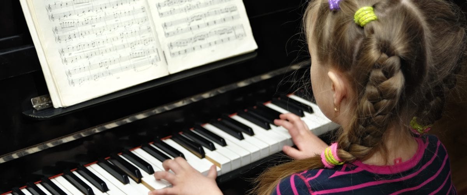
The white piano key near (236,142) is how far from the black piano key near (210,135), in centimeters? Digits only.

6.4

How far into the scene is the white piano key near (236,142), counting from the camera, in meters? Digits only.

1.523

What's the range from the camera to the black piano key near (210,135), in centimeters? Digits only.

154.9

